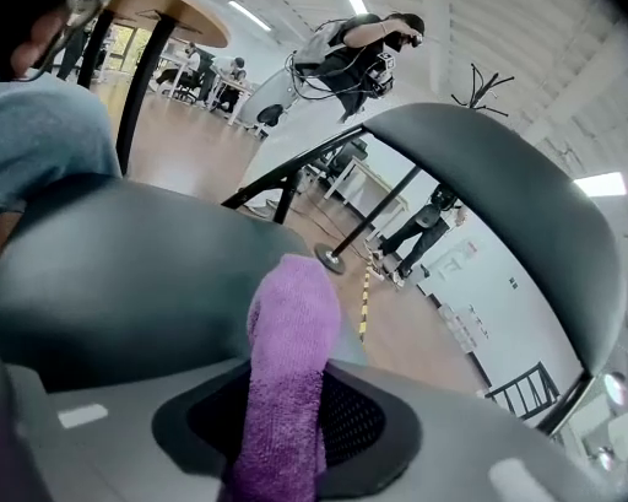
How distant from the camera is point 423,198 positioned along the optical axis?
2.786 m

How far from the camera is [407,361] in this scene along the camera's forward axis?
1.067 meters

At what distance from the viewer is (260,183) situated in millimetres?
279

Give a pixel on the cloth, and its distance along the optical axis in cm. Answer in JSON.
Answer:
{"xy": [287, 387], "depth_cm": 6.8}

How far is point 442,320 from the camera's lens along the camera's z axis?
2.552m

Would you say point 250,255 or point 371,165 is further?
point 371,165

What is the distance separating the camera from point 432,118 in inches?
9.19

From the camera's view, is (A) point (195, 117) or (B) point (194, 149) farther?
(A) point (195, 117)

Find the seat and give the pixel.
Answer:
[109,278]

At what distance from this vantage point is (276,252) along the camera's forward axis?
0.829 feet

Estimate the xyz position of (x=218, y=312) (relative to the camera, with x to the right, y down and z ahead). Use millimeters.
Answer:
(-76, 49, 130)

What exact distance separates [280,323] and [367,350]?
982 mm

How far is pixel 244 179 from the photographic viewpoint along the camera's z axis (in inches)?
42.31

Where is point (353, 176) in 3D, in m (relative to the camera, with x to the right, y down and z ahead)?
(0.746, -1.380, 3.320)

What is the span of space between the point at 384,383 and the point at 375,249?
8.498 feet

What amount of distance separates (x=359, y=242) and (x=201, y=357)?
2244 mm

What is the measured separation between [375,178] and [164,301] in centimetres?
271.6

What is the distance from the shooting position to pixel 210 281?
0.474ft

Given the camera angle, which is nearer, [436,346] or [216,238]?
[216,238]
